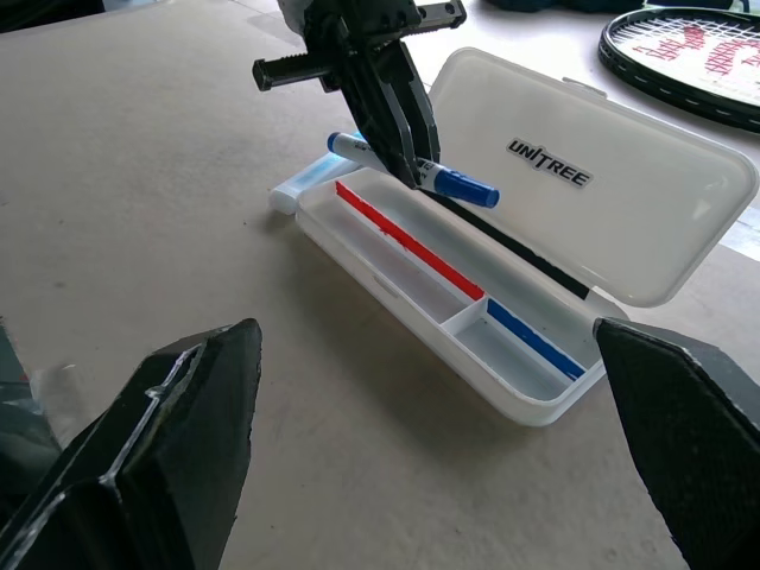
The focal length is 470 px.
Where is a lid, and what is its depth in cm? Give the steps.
Position in the image: (621, 196)
Edges: (542, 257), (610, 103)
Apparent size = √((610 − 542)² + (257 − 103)²) = 168 px
True size ≈ 9.0 cm
Distance = focal length × true size ÷ apparent size = 470 × 9.0 ÷ 168 = 25.2 cm
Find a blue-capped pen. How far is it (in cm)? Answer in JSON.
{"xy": [442, 181], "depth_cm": 23.8}
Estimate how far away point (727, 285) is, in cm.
26.5
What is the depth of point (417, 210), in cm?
30.6
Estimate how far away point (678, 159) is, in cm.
22.6
